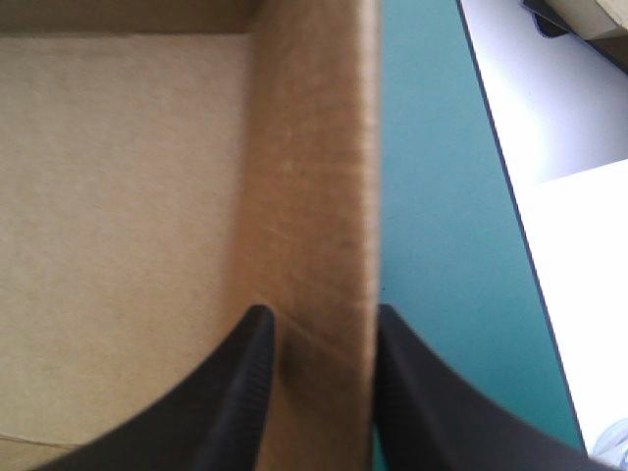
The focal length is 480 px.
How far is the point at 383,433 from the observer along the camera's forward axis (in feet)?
0.334

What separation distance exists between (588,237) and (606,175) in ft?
0.139

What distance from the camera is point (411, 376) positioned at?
8.6cm

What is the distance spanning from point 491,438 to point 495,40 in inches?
11.61

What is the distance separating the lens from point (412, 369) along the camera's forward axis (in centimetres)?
8.8

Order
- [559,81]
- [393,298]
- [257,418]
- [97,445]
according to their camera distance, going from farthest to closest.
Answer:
[559,81] > [393,298] > [257,418] > [97,445]

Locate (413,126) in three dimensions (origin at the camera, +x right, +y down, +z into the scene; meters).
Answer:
(0.052, -0.045, 0.252)

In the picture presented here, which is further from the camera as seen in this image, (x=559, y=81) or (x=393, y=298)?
(x=559, y=81)

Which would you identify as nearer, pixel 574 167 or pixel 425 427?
pixel 425 427

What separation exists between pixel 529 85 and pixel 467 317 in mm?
160

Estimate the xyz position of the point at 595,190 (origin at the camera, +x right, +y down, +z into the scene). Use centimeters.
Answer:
(18.1, -1.4, 31.5)

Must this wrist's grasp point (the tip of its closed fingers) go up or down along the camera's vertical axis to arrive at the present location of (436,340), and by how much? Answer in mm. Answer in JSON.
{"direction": "down", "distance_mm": 34}

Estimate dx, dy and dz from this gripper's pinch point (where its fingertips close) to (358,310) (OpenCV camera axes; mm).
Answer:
(9, -10, -14)

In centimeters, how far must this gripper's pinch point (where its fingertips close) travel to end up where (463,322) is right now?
15.2

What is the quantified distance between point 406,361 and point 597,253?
0.907ft

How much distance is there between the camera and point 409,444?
0.258 ft

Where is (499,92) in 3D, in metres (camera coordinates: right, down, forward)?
(0.119, -0.077, 0.311)

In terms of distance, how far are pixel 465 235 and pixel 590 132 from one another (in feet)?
0.436

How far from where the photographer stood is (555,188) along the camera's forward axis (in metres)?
0.314

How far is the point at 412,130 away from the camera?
252 mm

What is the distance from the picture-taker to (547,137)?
0.314 metres

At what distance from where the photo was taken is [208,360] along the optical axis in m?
0.091

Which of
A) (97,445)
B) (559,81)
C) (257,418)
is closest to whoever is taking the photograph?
(97,445)

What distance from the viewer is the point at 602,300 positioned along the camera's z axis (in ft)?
1.018

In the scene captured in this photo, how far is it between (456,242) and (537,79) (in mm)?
136

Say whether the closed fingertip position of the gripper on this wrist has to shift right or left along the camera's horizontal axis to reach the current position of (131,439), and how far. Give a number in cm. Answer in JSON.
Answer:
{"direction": "left", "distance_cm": 2.6}

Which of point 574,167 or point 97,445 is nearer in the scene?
point 97,445
